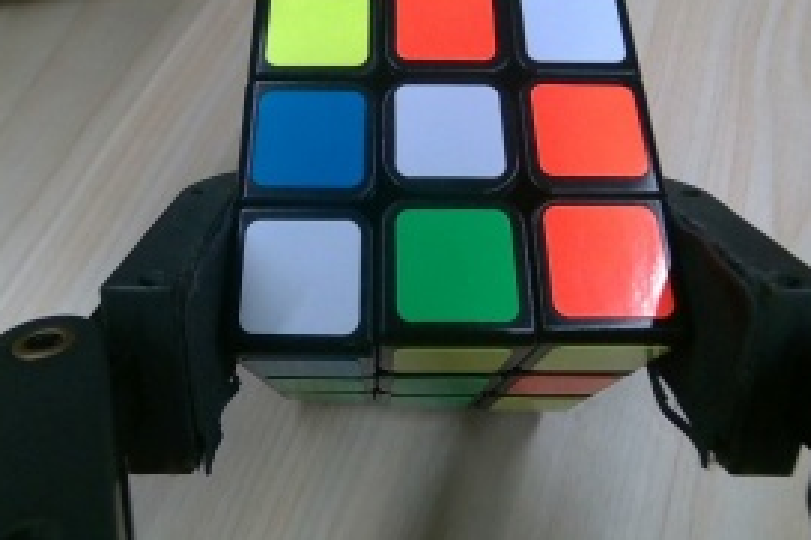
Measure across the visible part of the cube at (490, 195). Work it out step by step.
Actual size ≈ 5.5 cm
Edge pixels: (240, 195), (660, 195)
Size in pixels = 660 - 240 = 420 px
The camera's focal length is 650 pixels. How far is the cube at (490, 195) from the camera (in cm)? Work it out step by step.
Distance from the camera = focal length × actual size / size in pixels = 650 × 5.5 / 420 = 8.5 cm
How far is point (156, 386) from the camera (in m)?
0.07
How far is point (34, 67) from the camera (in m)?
0.17
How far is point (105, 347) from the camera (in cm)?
6.7
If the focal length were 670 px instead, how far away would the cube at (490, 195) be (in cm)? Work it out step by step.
Distance from the camera = focal length × actual size / size in pixels = 670 × 5.5 / 420 = 8.8 cm
